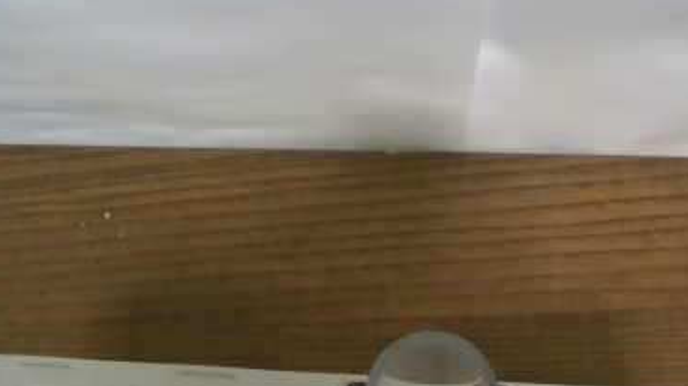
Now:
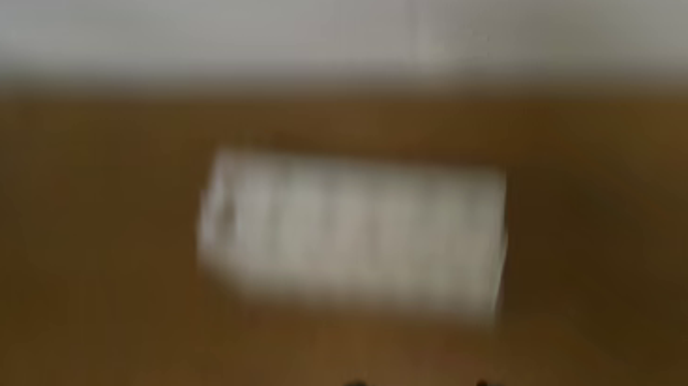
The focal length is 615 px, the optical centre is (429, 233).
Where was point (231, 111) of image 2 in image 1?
[94, 199]
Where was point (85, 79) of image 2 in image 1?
out of view
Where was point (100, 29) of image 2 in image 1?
out of view
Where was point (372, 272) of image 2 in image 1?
out of view
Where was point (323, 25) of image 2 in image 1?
[297, 27]
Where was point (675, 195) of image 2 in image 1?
out of view
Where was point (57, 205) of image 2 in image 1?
out of view
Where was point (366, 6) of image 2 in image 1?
out of view
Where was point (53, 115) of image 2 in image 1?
out of view
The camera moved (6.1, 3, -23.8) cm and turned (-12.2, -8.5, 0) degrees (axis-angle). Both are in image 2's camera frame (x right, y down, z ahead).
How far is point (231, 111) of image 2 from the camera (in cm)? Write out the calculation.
Same point in image 1: (94, 199)
Lens distortion: small
Corrected for the turn = (94, 199) rotated by (12.2, 8.5, 0) degrees = (195, 71)
Shift in y = 71 - 111 = -40 px
Pixels from centre = 71 - 233 = -162 px
Depth = (focal length × move down - pixels from centre × move ahead) / shift = (615 × 3 - (-162) × (-23.8)) / (-40) = (1845 - 3855.6) / (-40) = -2010.6 / (-40) = 50.3 cm
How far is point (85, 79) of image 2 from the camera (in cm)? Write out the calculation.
Same point in image 1: out of view, so can't triangulate
Depth ≈ 52.8 cm
